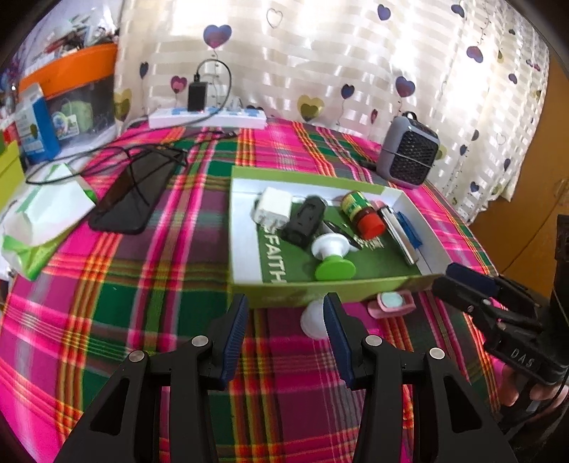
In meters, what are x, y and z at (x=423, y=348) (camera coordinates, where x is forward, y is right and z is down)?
(0.158, 0.130, 0.100)

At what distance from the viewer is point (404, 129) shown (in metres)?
0.295

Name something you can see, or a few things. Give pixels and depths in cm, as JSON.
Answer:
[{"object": "plaid table", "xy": [142, 285], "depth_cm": 14.7}, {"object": "green-and-white spool", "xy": [332, 260], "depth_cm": 16.5}, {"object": "pink case", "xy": [391, 302], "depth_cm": 16.2}, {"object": "black clip", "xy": [304, 224], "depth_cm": 20.1}, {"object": "green box", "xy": [319, 288], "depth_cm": 14.7}, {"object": "lighter", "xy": [397, 232], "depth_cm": 23.0}]

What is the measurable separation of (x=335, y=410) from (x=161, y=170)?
0.305m

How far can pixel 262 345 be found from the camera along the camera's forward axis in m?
0.141

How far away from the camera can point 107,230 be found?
0.167 m

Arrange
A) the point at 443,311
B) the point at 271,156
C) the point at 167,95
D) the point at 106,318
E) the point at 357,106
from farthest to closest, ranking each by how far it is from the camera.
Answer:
the point at 357,106
the point at 167,95
the point at 271,156
the point at 443,311
the point at 106,318

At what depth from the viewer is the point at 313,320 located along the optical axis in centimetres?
14.3

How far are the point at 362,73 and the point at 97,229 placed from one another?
616 millimetres

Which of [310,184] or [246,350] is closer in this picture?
[246,350]

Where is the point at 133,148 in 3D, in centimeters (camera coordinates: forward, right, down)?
(27.7, -24.9, -15.5)

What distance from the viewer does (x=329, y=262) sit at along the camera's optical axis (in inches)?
6.40

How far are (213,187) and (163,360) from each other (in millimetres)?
212

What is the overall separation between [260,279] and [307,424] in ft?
0.384

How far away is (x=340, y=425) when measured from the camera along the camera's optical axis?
0.351 ft

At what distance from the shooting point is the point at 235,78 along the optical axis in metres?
0.399

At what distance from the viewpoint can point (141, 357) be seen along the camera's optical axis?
61mm

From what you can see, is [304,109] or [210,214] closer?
[210,214]
